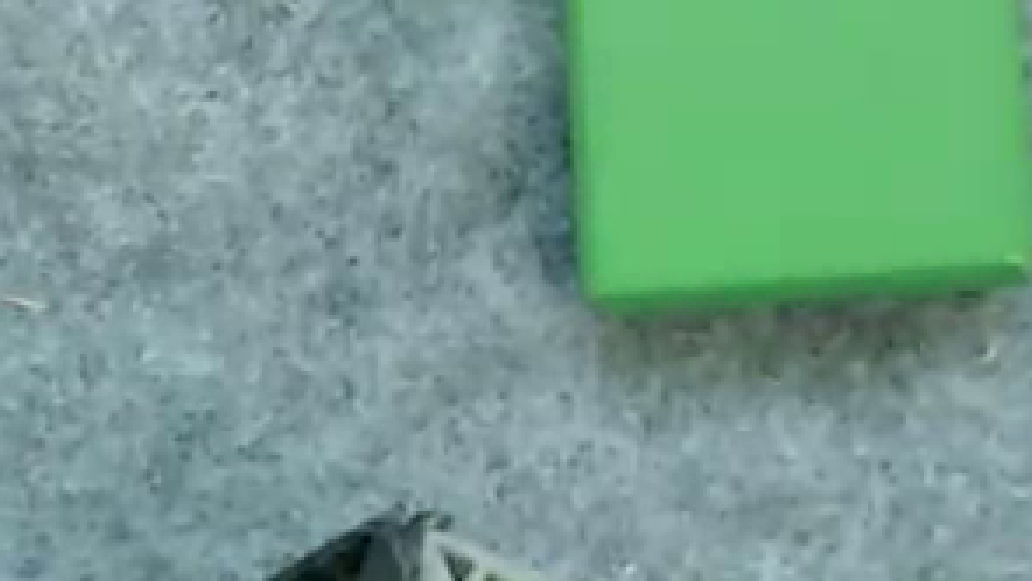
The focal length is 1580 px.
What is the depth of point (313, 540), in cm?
13.4
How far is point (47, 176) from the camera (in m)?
0.138
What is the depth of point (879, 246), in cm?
12.1
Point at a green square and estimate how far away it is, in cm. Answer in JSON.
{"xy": [799, 103], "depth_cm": 12.2}
